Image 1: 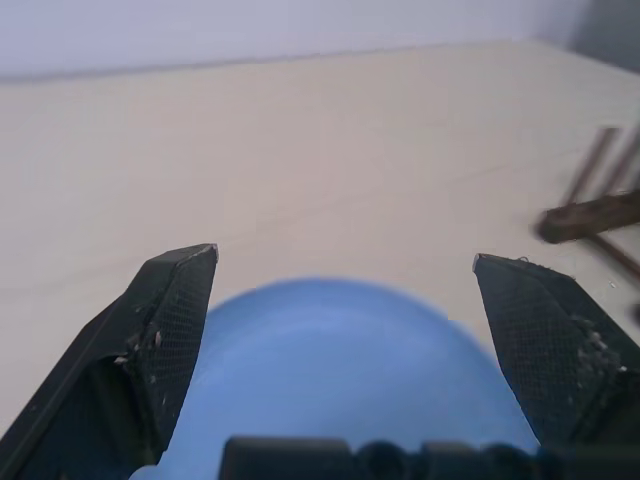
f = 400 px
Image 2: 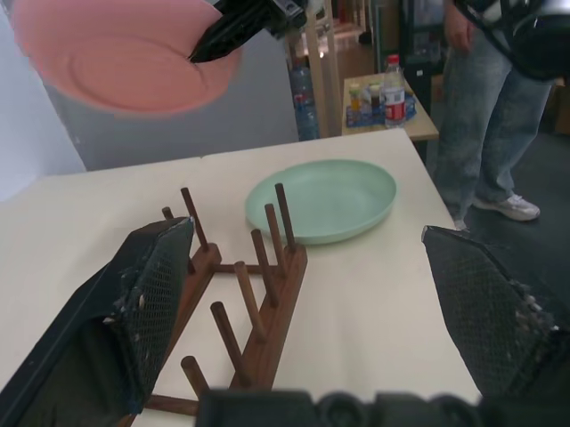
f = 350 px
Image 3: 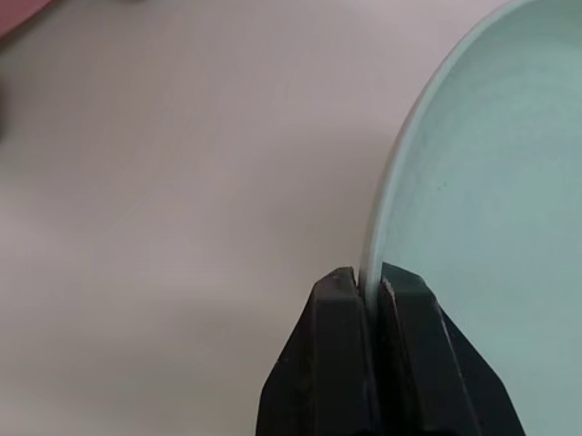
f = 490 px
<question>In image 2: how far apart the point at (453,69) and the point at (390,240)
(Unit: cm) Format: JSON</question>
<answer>{"estimate_cm": 79.4}</answer>
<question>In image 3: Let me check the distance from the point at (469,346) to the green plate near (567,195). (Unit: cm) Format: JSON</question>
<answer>{"estimate_cm": 9.6}</answer>
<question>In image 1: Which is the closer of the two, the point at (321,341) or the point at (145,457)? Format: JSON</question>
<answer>{"estimate": "point at (145,457)"}</answer>
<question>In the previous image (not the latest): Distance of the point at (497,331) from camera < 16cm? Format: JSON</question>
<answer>{"estimate": true}</answer>
